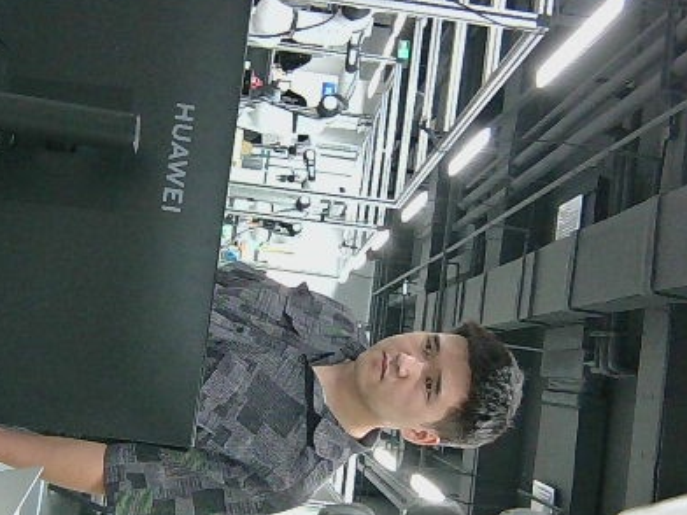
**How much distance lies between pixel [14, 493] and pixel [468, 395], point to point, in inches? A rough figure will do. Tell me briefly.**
As the crow flies, pixel [14, 493] to pixel [468, 395] is 24 inches.

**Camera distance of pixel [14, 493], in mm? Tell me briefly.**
Seen from the camera, pixel [14, 493] lies at a depth of 909 millimeters.

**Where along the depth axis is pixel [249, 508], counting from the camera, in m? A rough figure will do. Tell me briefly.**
The camera is separated from pixel [249, 508] by 1.18 meters.

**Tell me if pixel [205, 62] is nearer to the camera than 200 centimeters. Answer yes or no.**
yes

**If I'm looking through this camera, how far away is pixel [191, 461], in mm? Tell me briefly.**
Pixel [191, 461] lies at roughly 1161 millimeters from the camera.

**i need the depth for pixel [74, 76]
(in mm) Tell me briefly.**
The camera is separated from pixel [74, 76] by 802 millimeters.

